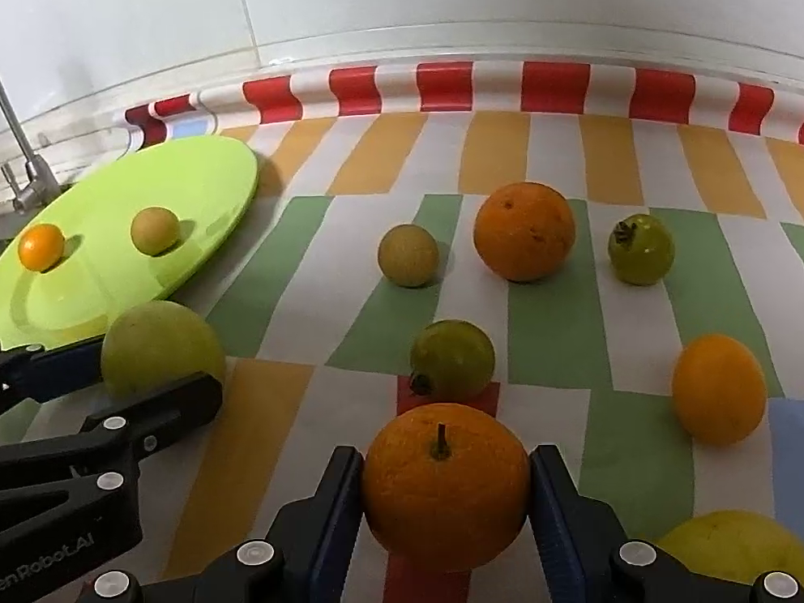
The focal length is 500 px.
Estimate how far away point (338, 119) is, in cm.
34.4
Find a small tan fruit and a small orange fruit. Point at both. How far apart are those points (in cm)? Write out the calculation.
Small tan fruit: pixel (408, 251), depth ≈ 20.1 cm
Small orange fruit: pixel (444, 481), depth ≈ 10.1 cm
Gap across the image ≈ 6.4 cm
Depth gap = 20.1 − 10.1 = 10.0 cm
Total distance = √(gap across the image² + depth gap²) = √(6.4² + 10.0²) = 11.9 cm
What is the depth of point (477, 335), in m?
0.164
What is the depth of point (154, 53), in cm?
33.7
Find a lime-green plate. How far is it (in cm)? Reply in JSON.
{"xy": [205, 177], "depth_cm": 28.6}
